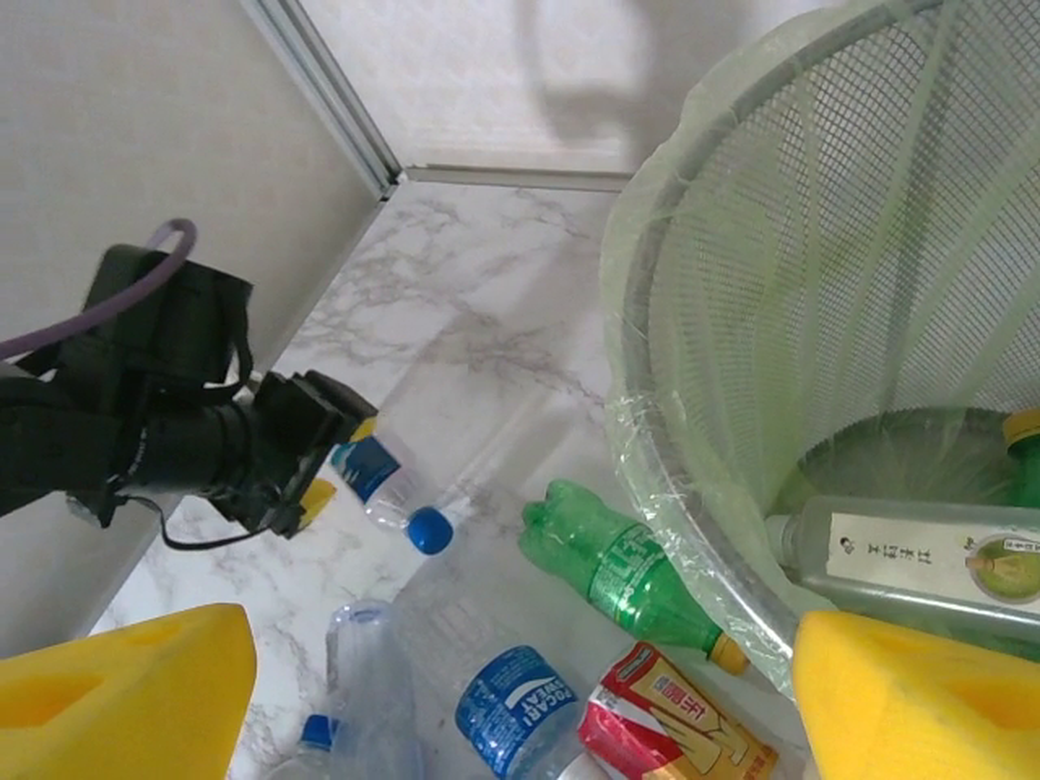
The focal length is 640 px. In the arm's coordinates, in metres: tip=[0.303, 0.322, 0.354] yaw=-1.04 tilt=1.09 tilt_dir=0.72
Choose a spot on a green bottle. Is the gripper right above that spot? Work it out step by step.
Green bottle: at (626, 561)
Going straight down, the gripper lands: below the image
Error right in the image ~ -0.036 m
Error up in the image ~ 0.118 m
Image right, in the arm's axes = (cos(yaw), sin(yaw)) = (cos(-1.04), sin(-1.04)) = (0.506, -0.862)
Image up, in the arm's axes = (-sin(yaw), cos(yaw)) = (0.862, 0.506)
Move = error right * image right + error up * image up = -0.036 * (0.506, -0.862) + 0.118 * (0.862, 0.506) = (0.083, 0.091) m
Goal = tip + move = (0.303, 0.322) + (0.083, 0.091) = (0.386, 0.413) m
Distance to move = sqrt(0.083**2 + 0.091**2) = 0.123 m
Lined up (within 0.02 m)? 0.123 >= 0.02, so no
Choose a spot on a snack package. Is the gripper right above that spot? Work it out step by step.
Snack package: at (675, 723)
Going straight down, the gripper lands: below the image
Error right in the image ~ -0.021 m
Error up in the image ~ 0.030 m
Image right, in the arm's axes = (cos(yaw), sin(yaw)) = (cos(-1.04), sin(-1.04)) = (0.506, -0.862)
Image up, in the arm's axes = (-sin(yaw), cos(yaw)) = (0.862, 0.506)
Move = error right * image right + error up * image up = -0.021 * (0.506, -0.862) + 0.030 * (0.862, 0.506) = (0.015, 0.033) m
Goal = tip + move = (0.303, 0.322) + (0.015, 0.033) = (0.318, 0.355) m
Distance to move = sqrt(0.015**2 + 0.033**2) = 0.036 m
Lined up (within 0.02 m)? 0.036 >= 0.02, so no
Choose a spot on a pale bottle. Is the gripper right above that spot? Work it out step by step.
Pale bottle: at (910, 561)
Going straight down, the gripper lands: below the image
Error right in the image ~ 0.105 m
Error up in the image ~ 0.090 m
Image right, in the arm's axes = (cos(yaw), sin(yaw)) = (cos(-1.04), sin(-1.04)) = (0.506, -0.862)
Image up, in the arm's axes = (-sin(yaw), cos(yaw)) = (0.862, 0.506)
Move = error right * image right + error up * image up = 0.105 * (0.506, -0.862) + 0.090 * (0.862, 0.506) = (0.131, -0.045) m
Goal = tip + move = (0.303, 0.322) + (0.131, -0.045) = (0.434, 0.277) m
Distance to move = sqrt(0.131**2 + (-0.045)**2) = 0.139 m
Lined up (within 0.02 m)? 0.139 >= 0.02, so no
